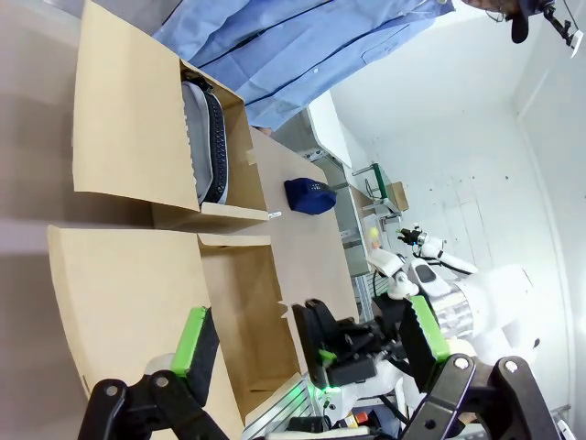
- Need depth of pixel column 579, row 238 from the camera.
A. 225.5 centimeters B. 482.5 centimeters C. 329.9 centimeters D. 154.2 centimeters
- A. 225.5 centimeters
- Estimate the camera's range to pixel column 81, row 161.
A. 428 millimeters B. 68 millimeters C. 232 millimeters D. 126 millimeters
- C. 232 millimeters
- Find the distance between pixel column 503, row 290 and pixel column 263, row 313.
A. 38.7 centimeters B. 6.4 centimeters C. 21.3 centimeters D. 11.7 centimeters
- A. 38.7 centimeters
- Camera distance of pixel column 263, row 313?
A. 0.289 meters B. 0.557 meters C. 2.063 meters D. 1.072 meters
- B. 0.557 meters
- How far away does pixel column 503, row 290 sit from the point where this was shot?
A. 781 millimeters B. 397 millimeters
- B. 397 millimeters
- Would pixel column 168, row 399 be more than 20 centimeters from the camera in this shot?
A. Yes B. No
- B. No
